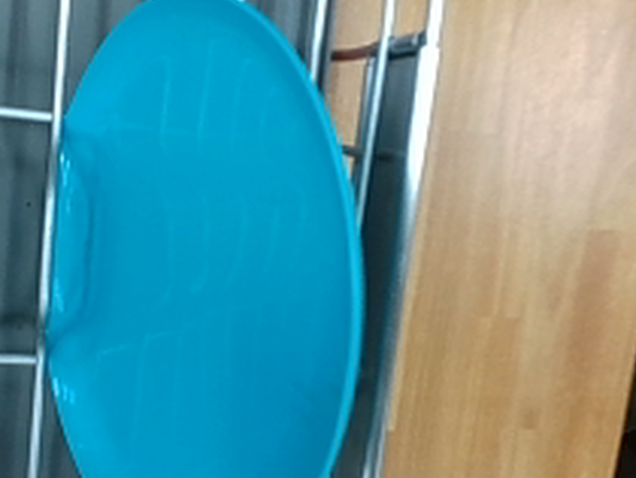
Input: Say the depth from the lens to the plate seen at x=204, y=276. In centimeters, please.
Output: About 28.0 cm from the camera.
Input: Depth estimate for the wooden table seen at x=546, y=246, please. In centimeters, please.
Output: 43.8 cm from the camera.
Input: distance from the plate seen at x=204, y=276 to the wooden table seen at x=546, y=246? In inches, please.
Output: Looks like 8.3 in.
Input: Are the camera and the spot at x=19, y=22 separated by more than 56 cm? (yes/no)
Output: No.
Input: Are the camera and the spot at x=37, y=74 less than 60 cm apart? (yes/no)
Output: Yes.
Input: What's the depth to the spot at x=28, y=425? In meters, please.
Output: The camera is 0.361 m from the spot at x=28, y=425.
